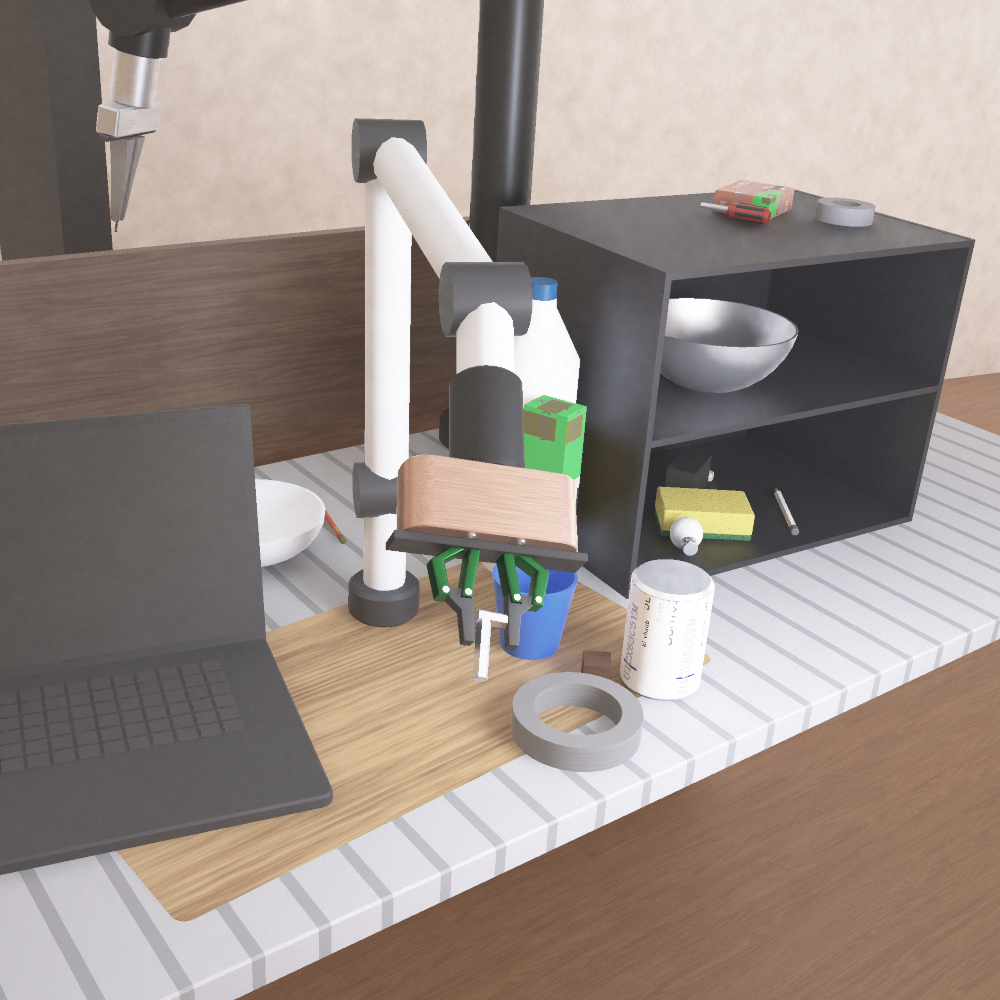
Question: Would you say the bowl near (x=723, y=330) or the hex key near (x=484, y=640) is farther from the camera?
Answer: the bowl

Question: What's the range from the camera to the spot at (x=261, y=751)?
Answer: around 0.99 m

Question: How far from the camera would you say the block near (x=689, y=470) is?
Answer: around 1.47 m

Question: What's the distance between the hex key near (x=484, y=640) and the bowl near (x=723, y=330)?
Answer: around 0.77 m

Question: Where along the depth axis is the bulb near (x=686, y=535), counting from the camera?
Answer: around 1.34 m

